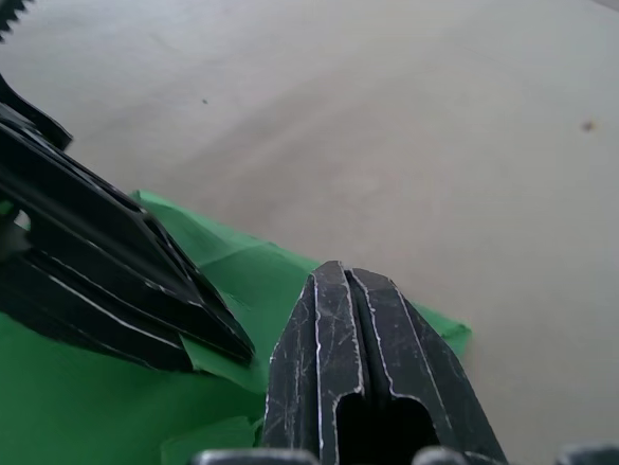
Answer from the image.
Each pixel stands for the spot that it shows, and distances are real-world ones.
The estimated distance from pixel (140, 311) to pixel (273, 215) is 7.1 cm.
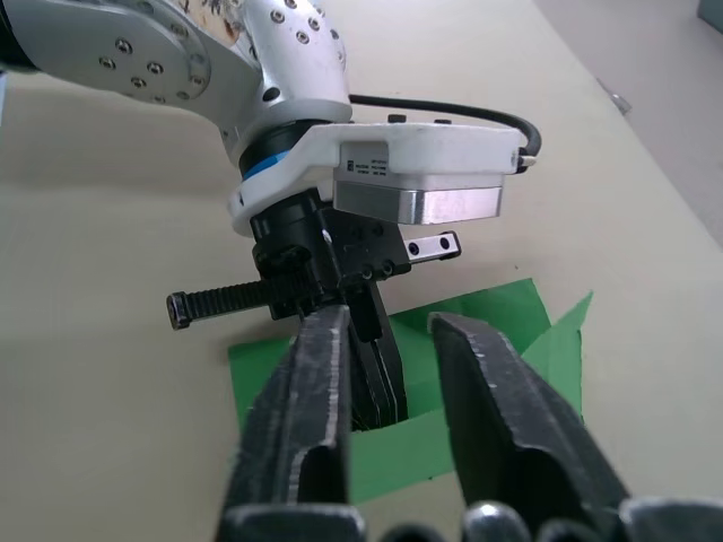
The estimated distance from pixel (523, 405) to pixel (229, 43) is 16.3 cm.
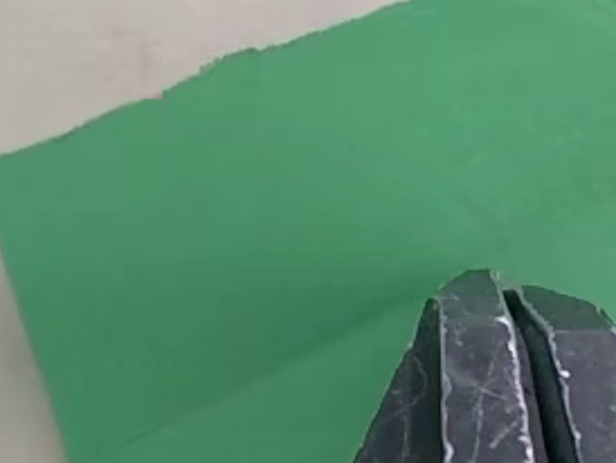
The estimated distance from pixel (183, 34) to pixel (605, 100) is 7.4 cm.
